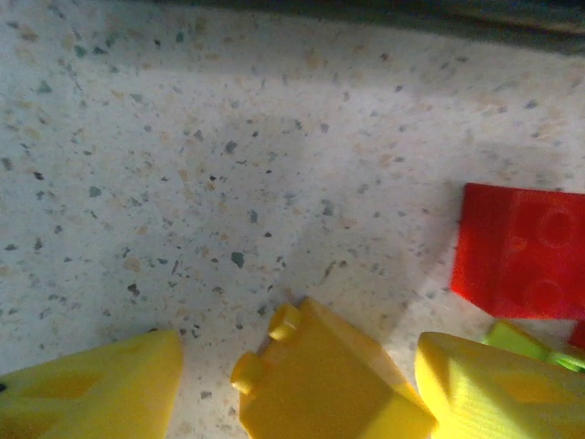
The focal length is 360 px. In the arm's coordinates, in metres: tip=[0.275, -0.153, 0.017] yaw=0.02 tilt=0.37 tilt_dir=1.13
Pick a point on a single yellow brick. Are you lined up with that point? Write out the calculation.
Single yellow brick: at (329, 394)
Spot straight below the gripper: (297, 349)
Offset right in the image ≈ 0.005 m
Offset up in the image ≈ -0.002 m
Image right, in the arm's axes = (cos(yaw), sin(yaw)) = (cos(0.02), sin(0.02)) = (1.000, 0.020)
Image up, in the arm's axes = (-sin(yaw), cos(yaw)) = (-0.020, 1.000)
Move = offset right · image right + offset up · image up = 0.005 · (1.000, 0.020) + (-0.002) · (-0.020, 1.000) = (0.005, -0.002) m
Target = tip + move = (0.275, -0.153) + (0.005, -0.002) = (0.280, -0.155) m
Length of the move = √(0.005² + (-0.002)²) = 0.005 m
Lined up (within 0.02 m)? 0.005 < 0.02, so yes
